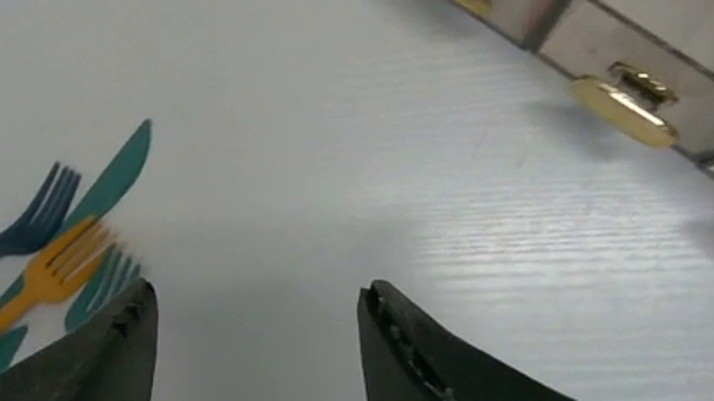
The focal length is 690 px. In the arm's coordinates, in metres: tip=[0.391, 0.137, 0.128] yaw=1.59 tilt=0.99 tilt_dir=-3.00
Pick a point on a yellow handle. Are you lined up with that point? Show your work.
Yellow handle: at (9, 313)
Going straight down, the gripper lands at: (323, 290)
Gap right in the image ≈ -0.135 m
Gap up in the image ≈ -0.009 m
Image right, in the arm's axes = (cos(yaw), sin(yaw)) = (cos(1.59), sin(1.59)) = (-0.019, 1.000)
Image up, in the arm's axes = (-sin(yaw), cos(yaw)) = (-1.000, -0.019)
Move = gap right × image right + gap up × image up = -0.135 × (-0.019, 1.000) + (-0.009) × (-1.000, -0.019) = (0.012, -0.135) m
New position = tip + move = (0.391, 0.137) + (0.012, -0.135) = (0.403, 0.002) m
Length of the move = √(0.012² + (-0.135)²) = 0.136 m
Lined up (within 0.02 m)? 0.136 ≥ 0.02, so no
